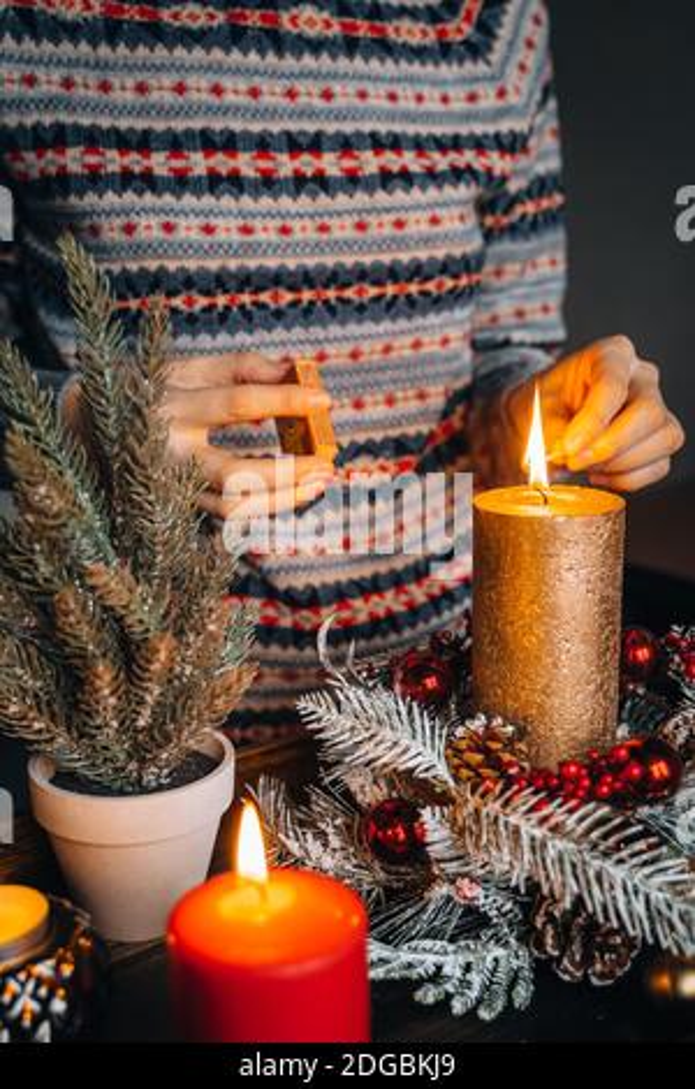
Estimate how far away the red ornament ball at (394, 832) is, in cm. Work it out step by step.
Edge pixels: (394, 798), (394, 865)
Actual size ≈ 3.9 cm
Apparent size = 865 - 798 = 67 px
Focal length ≈ 1150 px
Depth = focal length · actual size / apparent size = 1150 · 3.9 / 67 = 66.9 cm
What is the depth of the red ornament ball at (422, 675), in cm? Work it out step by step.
Edge pixels: (392, 679), (452, 679)
Actual size ≈ 4.0 cm
Apparent size = 452 - 392 = 60 px
Depth = focal length · actual size / apparent size = 1150 · 4.0 / 60 = 76.7 cm
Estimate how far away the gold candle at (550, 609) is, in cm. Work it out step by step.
Edge pixels: (553, 486), (548, 768)
Actual size ≈ 16.4 cm
Apparent size = √((553 - 548)² + (768 - 486)²) = 282 px
Depth = focal length · actual size / apparent size = 1150 · 16.4 / 282 = 66.9 cm
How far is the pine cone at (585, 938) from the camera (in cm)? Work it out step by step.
Edge pixels: (530, 911), (626, 973)
Actual size ≈ 5.9 cm
Apparent size = √((626 - 530)² + (973 - 911)²) = 114 px
Depth = focal length · actual size / apparent size = 1150 · 5.9 / 114 = 59.5 cm
